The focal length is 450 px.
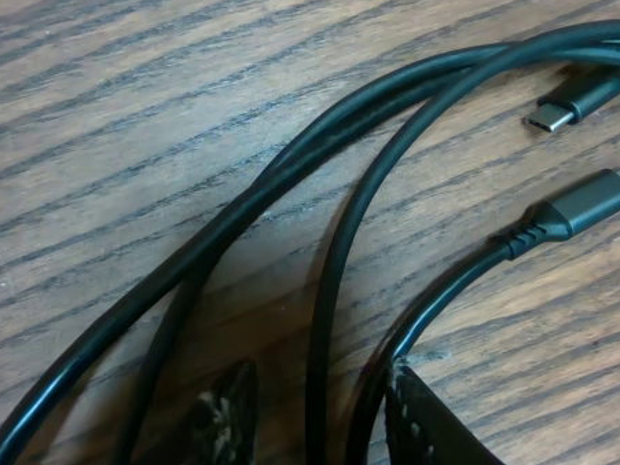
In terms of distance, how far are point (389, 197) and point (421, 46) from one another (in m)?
0.039

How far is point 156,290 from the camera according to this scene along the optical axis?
96 millimetres

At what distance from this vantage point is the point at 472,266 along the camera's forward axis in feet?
0.345

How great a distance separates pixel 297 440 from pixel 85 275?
58 mm

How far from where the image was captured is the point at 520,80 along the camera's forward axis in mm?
112

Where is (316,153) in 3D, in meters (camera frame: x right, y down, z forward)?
(0.002, -0.018, 0.102)

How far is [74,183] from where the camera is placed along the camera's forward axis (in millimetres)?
98

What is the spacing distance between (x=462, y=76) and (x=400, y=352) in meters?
0.065

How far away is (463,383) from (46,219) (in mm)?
101

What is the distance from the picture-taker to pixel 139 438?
96mm

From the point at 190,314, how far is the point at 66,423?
0.108 feet

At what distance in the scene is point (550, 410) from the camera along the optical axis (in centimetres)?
10.7

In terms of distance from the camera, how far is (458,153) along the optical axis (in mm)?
109

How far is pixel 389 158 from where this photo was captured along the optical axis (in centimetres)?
10.2

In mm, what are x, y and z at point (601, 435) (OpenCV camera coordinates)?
(73, 51, 108)

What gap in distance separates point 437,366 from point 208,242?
6.0cm

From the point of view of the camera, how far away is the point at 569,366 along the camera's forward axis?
0.108 meters

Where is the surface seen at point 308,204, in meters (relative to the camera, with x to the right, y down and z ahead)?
(0.000, -0.007, 0.103)
